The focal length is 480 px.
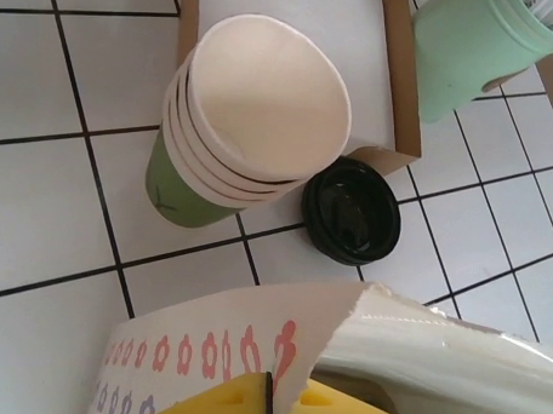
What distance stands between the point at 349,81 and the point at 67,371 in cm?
32.9

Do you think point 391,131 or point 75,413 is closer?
point 75,413

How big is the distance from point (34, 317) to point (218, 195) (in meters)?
0.148

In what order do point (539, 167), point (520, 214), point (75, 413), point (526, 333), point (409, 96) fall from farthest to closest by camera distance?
point (539, 167)
point (520, 214)
point (526, 333)
point (409, 96)
point (75, 413)

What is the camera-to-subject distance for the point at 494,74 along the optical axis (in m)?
0.437

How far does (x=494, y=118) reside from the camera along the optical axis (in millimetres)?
581

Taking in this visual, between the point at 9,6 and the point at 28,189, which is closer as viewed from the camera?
the point at 28,189

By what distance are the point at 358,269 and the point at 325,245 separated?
5.7cm

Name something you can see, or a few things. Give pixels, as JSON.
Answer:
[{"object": "bag", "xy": [198, 357]}]

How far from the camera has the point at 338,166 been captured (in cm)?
40.4

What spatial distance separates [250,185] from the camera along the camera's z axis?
9.58 inches

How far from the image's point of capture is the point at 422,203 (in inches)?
19.04

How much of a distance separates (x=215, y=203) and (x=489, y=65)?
0.296 m

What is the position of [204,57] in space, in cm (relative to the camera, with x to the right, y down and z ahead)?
(-3.6, -7.4, 23.8)

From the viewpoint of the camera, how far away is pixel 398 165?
428mm

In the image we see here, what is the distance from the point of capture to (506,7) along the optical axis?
38.2cm

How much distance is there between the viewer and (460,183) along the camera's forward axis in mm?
519

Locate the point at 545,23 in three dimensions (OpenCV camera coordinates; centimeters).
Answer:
(21.2, -14.5, 38.5)
